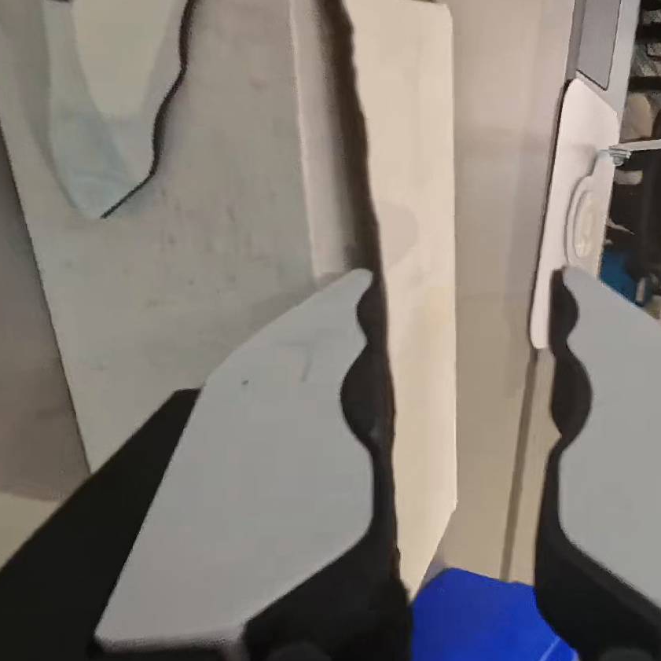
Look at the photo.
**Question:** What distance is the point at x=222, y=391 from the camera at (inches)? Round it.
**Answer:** It's about 4 inches away.

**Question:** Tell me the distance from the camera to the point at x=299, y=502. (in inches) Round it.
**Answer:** The depth is 3 inches.

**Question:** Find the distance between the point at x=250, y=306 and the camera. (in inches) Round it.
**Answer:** 6 inches.

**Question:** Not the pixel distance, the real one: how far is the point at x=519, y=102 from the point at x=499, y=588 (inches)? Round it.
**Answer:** Just about 13 inches.

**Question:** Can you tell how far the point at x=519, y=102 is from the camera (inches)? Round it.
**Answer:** Its depth is about 16 inches.

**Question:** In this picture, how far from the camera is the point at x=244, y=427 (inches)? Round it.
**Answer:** Around 4 inches.

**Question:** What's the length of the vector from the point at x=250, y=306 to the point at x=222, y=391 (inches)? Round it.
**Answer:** roughly 2 inches

